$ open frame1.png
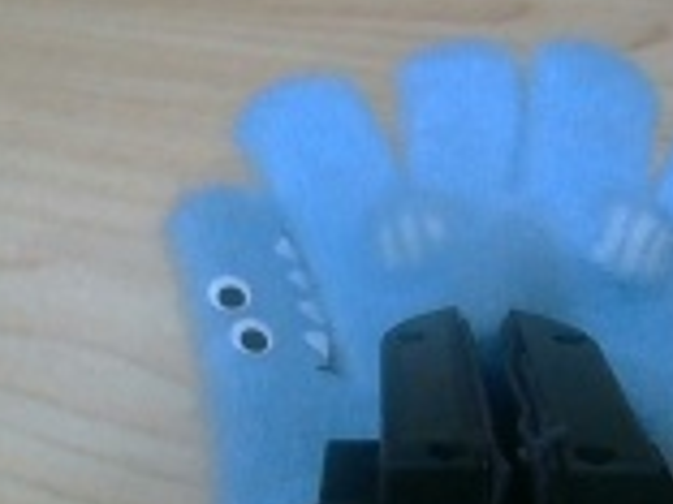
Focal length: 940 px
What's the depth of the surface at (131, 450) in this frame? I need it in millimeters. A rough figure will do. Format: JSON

{"estimate_mm": 176}

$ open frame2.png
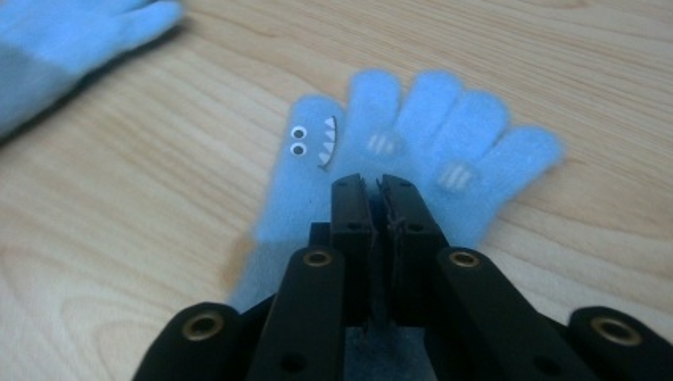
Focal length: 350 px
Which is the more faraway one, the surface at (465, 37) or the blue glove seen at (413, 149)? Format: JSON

{"estimate": "surface at (465, 37)"}

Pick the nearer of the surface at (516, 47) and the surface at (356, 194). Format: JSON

{"estimate": "surface at (356, 194)"}

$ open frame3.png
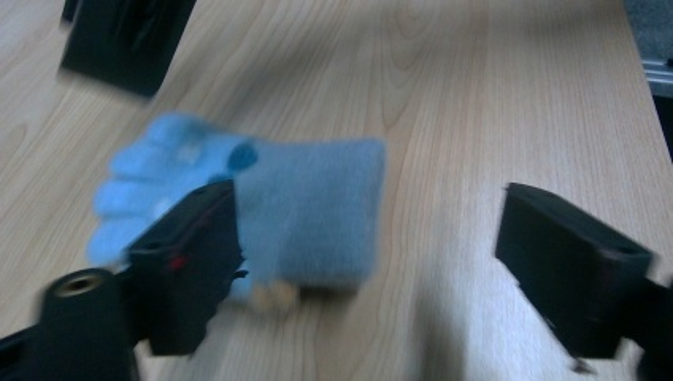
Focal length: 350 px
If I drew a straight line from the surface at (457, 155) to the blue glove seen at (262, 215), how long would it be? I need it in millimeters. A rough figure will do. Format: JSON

{"estimate_mm": 96}

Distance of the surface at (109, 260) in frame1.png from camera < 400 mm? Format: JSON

{"estimate": true}

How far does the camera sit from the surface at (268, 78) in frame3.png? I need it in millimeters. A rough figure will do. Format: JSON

{"estimate_mm": 211}

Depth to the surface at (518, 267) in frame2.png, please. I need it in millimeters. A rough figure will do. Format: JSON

{"estimate_mm": 109}

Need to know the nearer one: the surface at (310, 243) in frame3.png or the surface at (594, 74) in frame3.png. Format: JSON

{"estimate": "surface at (310, 243) in frame3.png"}

